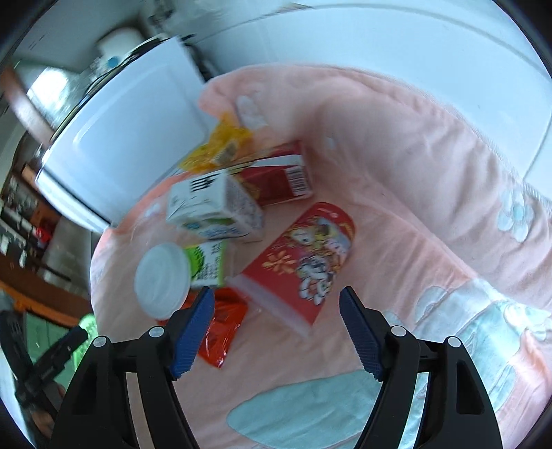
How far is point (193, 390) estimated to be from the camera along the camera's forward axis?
0.191 m

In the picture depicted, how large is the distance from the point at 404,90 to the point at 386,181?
9.3 cm

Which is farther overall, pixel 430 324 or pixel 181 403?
pixel 181 403

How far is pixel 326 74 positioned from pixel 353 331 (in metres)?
0.221

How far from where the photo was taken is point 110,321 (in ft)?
0.890

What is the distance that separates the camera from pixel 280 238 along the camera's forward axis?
7.23 inches

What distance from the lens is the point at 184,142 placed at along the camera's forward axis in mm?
322

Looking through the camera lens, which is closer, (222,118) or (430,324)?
(430,324)

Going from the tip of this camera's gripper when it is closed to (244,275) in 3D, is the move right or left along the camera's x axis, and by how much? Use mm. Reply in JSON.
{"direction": "left", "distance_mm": 25}

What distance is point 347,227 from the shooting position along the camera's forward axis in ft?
0.619

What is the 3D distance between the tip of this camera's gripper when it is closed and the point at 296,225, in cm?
7.9

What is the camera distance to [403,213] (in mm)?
202

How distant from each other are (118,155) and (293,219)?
0.297 m

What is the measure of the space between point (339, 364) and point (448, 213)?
166 millimetres

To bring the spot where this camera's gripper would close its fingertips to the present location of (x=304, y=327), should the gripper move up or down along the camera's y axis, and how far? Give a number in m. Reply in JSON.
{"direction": "down", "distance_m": 0.033}

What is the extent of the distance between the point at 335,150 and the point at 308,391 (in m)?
0.267

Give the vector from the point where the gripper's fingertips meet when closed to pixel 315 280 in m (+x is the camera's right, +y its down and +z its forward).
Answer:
(0.030, -0.001, 0.030)

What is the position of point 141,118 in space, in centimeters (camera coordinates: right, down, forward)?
(-21.0, -18.2, 24.5)

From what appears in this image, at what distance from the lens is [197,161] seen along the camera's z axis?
0.922 feet

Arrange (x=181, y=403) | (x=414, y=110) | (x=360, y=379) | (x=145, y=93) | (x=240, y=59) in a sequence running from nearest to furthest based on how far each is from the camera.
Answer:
1. (x=414, y=110)
2. (x=360, y=379)
3. (x=181, y=403)
4. (x=145, y=93)
5. (x=240, y=59)

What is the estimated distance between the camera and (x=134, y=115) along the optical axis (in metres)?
0.234

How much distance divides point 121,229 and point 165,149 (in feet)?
0.586

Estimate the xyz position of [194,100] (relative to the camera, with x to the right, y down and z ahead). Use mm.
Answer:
(-134, -224, 282)

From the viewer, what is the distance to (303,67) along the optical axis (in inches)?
6.64

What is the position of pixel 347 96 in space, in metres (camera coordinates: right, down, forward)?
(0.070, -0.135, 0.166)

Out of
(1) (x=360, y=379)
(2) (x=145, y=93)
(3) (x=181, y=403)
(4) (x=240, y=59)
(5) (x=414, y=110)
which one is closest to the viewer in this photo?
(5) (x=414, y=110)

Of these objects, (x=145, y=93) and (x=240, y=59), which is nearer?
(x=145, y=93)
